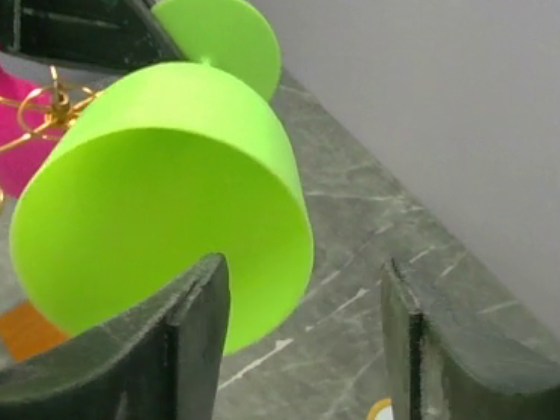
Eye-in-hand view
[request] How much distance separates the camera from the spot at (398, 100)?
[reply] about 30.4 in
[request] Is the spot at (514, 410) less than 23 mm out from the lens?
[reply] no
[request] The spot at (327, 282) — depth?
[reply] about 28.7 in
